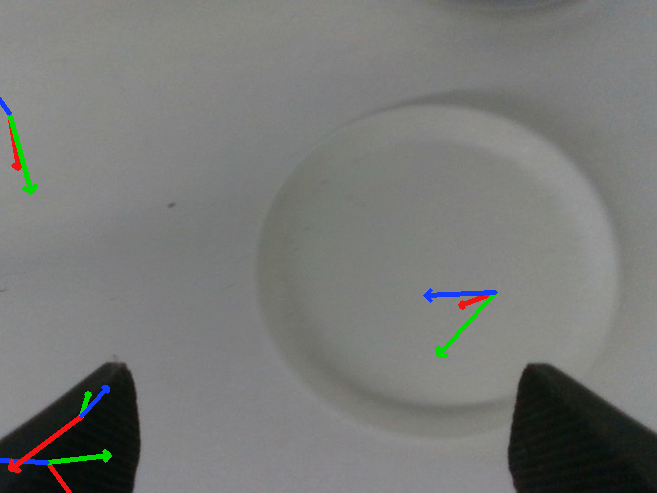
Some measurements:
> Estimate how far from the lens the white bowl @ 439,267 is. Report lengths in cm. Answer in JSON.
{"answer_cm": 34.5}
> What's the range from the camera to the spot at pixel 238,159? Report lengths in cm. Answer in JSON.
{"answer_cm": 38.5}
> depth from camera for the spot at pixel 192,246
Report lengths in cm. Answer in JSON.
{"answer_cm": 37.3}
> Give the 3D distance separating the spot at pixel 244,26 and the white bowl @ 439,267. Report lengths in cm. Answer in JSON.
{"answer_cm": 21.1}
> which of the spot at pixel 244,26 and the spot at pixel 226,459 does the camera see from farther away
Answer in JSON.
{"answer": "spot at pixel 244,26"}
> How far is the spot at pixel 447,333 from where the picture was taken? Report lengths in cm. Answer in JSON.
{"answer_cm": 33.6}
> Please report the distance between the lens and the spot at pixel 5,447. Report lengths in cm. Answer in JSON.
{"answer_cm": 8.2}
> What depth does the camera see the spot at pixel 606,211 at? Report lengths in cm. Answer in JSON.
{"answer_cm": 33.4}
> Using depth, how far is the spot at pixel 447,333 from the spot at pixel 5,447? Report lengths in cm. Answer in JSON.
{"answer_cm": 27.6}
